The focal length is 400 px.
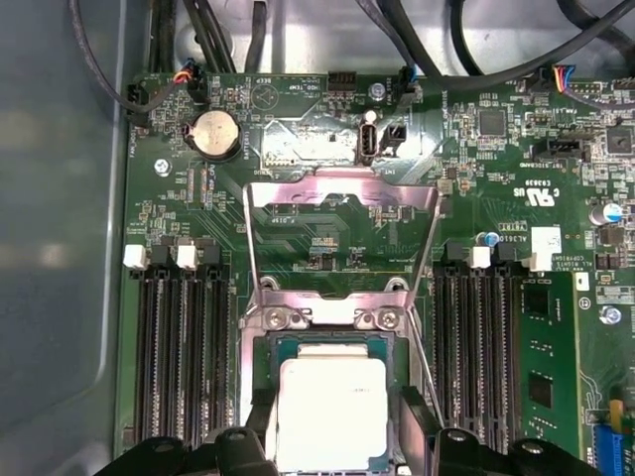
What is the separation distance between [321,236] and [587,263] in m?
0.117

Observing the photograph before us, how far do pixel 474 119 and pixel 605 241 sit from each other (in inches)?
3.08

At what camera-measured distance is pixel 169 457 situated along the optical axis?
0.311 feet

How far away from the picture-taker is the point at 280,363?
158 millimetres

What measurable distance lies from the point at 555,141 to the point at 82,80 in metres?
0.189

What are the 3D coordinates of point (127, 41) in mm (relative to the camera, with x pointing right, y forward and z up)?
(-84, 175, 90)

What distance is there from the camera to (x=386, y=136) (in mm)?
168

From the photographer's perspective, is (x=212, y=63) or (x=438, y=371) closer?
(x=438, y=371)

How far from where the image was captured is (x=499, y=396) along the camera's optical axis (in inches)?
6.34

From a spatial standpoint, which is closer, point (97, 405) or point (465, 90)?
point (97, 405)

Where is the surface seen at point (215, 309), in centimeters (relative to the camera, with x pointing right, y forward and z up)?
(-4.2, 16.5, -2.8)

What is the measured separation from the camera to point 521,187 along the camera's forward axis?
174 millimetres

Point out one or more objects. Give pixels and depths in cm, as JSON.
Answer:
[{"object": "cpu cover", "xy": [339, 184], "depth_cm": 17.1}, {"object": "coin battery", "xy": [215, 134], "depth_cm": 16.8}]

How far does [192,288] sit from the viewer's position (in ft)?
0.539

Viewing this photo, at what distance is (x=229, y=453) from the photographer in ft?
0.314

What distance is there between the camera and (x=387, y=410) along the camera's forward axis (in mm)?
157

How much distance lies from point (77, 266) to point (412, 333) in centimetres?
13.3
